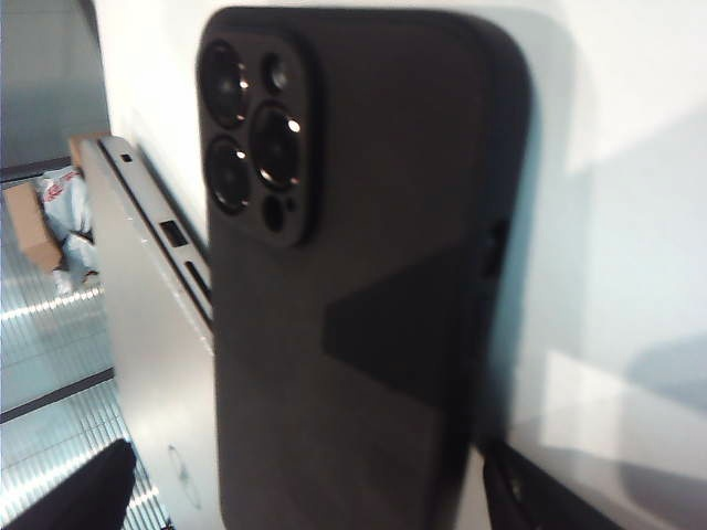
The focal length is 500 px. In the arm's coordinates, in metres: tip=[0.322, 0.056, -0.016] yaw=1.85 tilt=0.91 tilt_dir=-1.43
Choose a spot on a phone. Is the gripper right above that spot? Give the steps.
Phone: pixel (365, 131)
Going straight down, the gripper lands at: (373, 425)
Error right in the picture ≈ -0.007 m
Error up in the picture ≈ 0.058 m
Picture right, in the arm's axes = (cos(yaw), sin(yaw)) = (cos(1.85), sin(1.85)) = (-0.276, 0.961)
Picture up, in the arm's axes = (-sin(yaw), cos(yaw)) = (-0.961, -0.276)
Move = error right * picture right + error up * picture up = -0.007 * (-0.276, 0.961) + 0.058 * (-0.961, -0.276) = (-0.054, -0.023) m
New position = tip + move = (0.322, 0.056) + (-0.054, -0.023) = (0.268, 0.033) m
Length of the move = sqrt((-0.054)^2 + (-0.023)^2) = 0.059 m
Lined up (within 0.02 m)? 0.059 >= 0.02, so no
